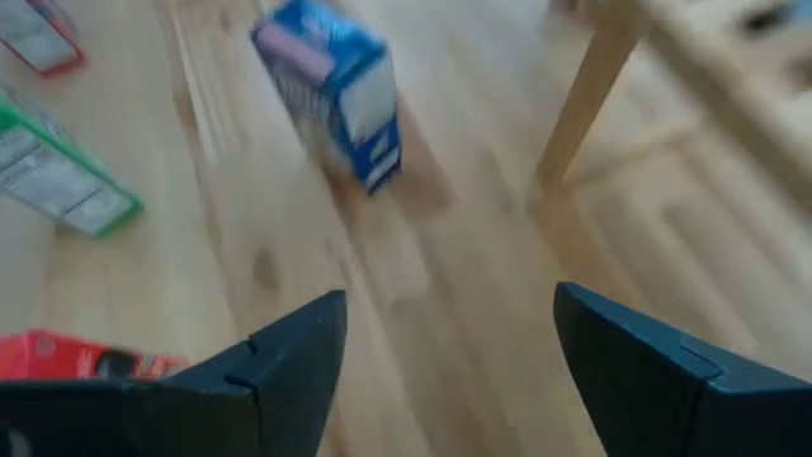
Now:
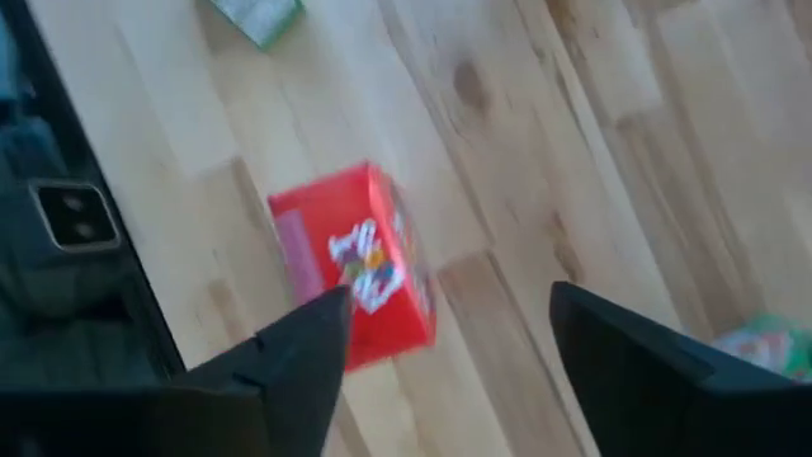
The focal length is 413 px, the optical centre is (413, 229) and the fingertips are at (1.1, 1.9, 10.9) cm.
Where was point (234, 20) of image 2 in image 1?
[52, 213]
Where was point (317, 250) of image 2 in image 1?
out of view
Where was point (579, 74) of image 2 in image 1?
[360, 262]
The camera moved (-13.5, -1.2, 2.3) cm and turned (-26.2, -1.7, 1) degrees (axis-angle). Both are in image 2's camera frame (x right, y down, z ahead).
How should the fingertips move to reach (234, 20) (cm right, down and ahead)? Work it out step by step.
Same point in image 1: (52, 213)
Lens distortion: small
With the camera's turn undone = (52, 213) rotated by (26.2, 1.7, -1) degrees = (27, 16)
Parallax in x = 27 - 234 = -207 px
Pixels from centre = 27 - 413 = -386 px
Depth = (focal length * move right - pixels from centre * move ahead) / parallax = (413 * (-13.5) - (-386) * 2.3) / (-207) = (-5575.5 - (-887.8)) / (-207) = -4687.7 / (-207) = 22.6 cm
Right of the camera ~ -10.0 cm
Down from the camera ~ -11.5 cm
From the fingertips = (right, down, depth) - fingertips = (-10.0, -11.5, 22.6) - (1.1, 1.9, 10.9) = (-11.1, -13.4, 11.7) cm
Between the fingers? no
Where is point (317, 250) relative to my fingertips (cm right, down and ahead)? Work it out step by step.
Same point in image 1: out of view, so can't triangulate
Depth ~ 14.9 cm
Right of the camera = (x - centre x) * depth / focal length = (317 - 413) * 14.9 / 413 = -3.5 cm
Down from the camera = (y - centre y) * depth / focal length = (250 - 229) * 14.9 / 413 = 0.8 cm
From the fingertips = (right, down, depth) - fingertips = (-3.5, 0.8, 14.9) - (1.1, 1.9, 10.9) = (-4.6, -1.1, 4.0) cm
Between the fingers? no
